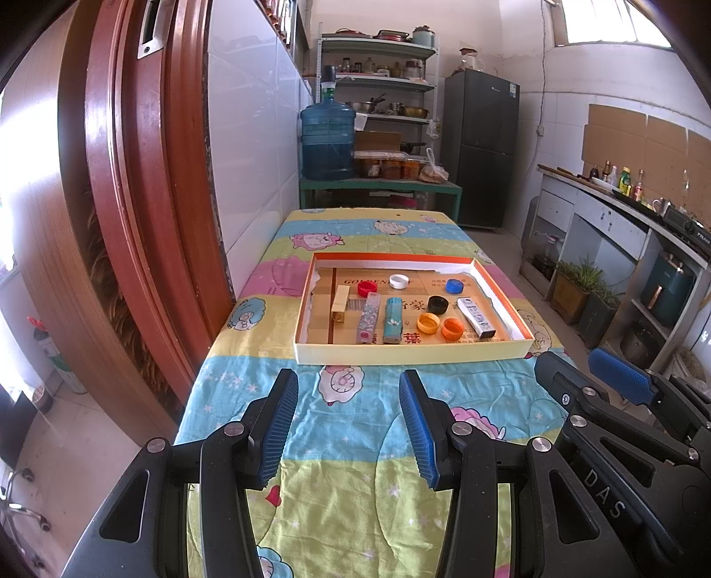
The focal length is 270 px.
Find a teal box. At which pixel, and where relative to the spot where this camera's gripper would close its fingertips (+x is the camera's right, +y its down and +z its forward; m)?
[393,320], offset (0.055, -0.014, 0.222)

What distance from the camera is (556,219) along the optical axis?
47.63 inches

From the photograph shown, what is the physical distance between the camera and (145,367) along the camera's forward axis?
396 mm

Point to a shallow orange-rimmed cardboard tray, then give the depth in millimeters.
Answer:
(413,353), 297 millimeters

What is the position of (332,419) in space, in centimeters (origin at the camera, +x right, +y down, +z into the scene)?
(-1.8, 11.1, 24.8)

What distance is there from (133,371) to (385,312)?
18.75 inches

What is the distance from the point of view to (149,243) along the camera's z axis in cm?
25.3

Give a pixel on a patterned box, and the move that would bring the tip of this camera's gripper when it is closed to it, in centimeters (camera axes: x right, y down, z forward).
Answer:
(369, 319), offset (2.3, -1.6, 21.2)

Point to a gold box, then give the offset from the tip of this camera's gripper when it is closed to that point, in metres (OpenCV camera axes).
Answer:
(340, 303), offset (-0.014, -0.036, 0.241)

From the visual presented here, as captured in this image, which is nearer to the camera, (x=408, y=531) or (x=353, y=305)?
(x=408, y=531)

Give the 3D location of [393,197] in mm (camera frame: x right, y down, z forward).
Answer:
(314, -798, 1915)

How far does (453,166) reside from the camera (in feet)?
6.70

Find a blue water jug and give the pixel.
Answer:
(328, 142)

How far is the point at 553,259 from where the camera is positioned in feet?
4.47

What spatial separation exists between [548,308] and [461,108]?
169.2 cm

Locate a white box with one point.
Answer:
[476,316]

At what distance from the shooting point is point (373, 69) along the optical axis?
1.78 m

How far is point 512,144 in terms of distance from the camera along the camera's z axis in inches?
71.68

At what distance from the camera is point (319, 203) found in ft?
6.56

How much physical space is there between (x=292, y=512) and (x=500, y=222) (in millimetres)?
2758

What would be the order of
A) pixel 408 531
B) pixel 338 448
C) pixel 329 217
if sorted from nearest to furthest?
pixel 408 531
pixel 338 448
pixel 329 217

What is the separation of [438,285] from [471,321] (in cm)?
10.4
